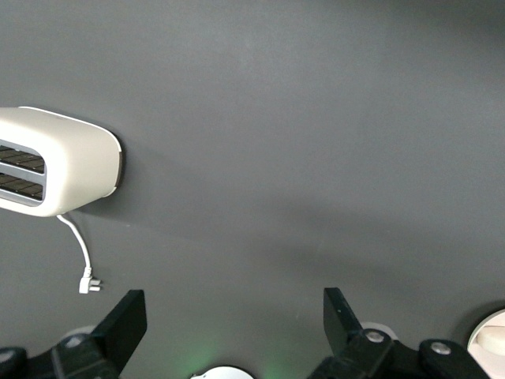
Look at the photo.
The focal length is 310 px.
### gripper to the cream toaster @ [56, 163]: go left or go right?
left

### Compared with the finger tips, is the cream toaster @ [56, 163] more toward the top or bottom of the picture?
top

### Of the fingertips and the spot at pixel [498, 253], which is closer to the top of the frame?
the spot at pixel [498, 253]

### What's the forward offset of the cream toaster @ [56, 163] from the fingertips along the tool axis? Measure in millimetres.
266

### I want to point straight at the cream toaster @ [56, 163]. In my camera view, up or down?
up

